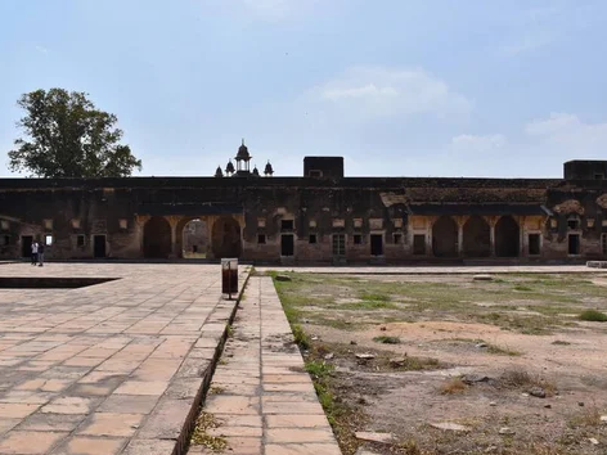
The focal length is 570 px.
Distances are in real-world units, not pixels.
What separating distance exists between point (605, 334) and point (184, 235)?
39050mm

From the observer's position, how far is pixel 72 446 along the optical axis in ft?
9.66

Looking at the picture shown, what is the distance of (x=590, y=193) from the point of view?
3611 cm

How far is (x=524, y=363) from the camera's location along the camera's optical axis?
6.26 meters

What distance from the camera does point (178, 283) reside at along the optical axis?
48.9 ft

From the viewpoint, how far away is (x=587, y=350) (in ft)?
23.3

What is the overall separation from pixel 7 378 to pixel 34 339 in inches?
71.0

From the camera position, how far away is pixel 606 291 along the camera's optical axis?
662 inches

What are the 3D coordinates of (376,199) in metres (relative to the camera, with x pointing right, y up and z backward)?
(4.26, 1.62, -34.00)

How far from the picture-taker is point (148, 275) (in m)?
18.2

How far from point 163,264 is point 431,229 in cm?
1587

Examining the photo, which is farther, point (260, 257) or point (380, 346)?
point (260, 257)

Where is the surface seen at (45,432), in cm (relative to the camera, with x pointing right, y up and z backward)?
(-145, -116, -315)

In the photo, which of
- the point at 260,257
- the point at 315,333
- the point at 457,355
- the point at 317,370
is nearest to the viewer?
the point at 317,370

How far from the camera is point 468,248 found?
37316 millimetres

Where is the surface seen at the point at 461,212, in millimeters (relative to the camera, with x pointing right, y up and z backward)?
(9181, 857, -33932)

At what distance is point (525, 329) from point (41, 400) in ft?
23.5

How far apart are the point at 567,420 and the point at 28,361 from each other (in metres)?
4.43

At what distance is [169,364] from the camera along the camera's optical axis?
195 inches

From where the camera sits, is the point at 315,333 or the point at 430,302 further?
the point at 430,302

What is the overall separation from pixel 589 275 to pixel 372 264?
11.6 metres

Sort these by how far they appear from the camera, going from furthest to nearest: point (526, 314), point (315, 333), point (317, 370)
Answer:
point (526, 314) > point (315, 333) > point (317, 370)

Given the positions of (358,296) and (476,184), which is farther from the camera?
(476,184)
